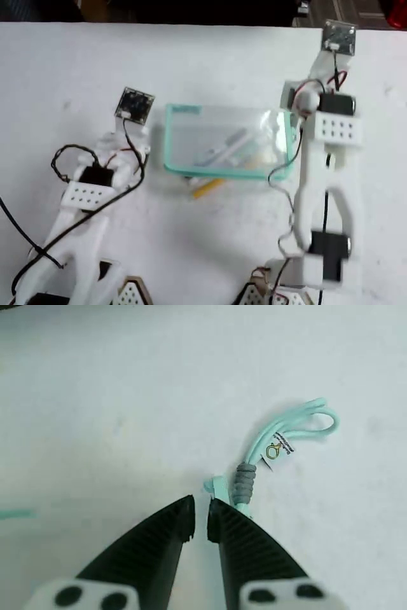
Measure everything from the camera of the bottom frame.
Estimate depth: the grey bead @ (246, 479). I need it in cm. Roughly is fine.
Around 24cm.
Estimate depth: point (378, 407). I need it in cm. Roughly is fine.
Around 26cm.
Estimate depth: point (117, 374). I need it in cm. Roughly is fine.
Around 28cm.
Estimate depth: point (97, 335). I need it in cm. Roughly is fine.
Around 30cm.
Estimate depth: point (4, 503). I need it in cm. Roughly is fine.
Around 26cm.
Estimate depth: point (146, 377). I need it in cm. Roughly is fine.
Around 28cm.
